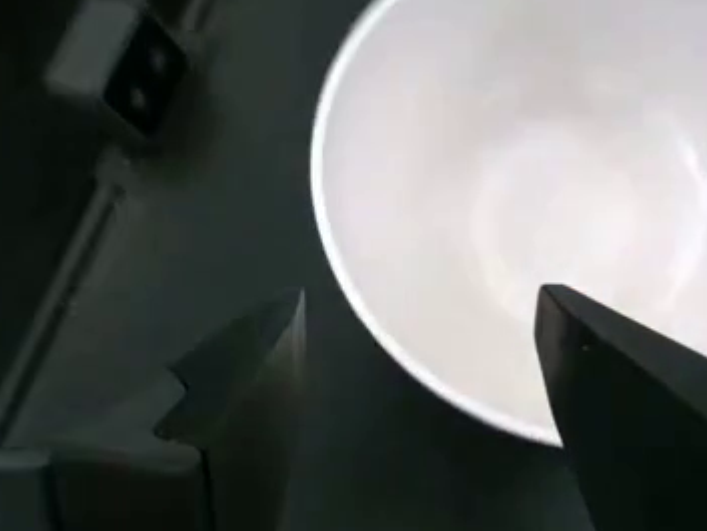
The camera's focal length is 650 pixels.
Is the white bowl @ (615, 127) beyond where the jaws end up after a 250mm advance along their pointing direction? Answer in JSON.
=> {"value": false}
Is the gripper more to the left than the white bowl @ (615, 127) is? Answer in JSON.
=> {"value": true}
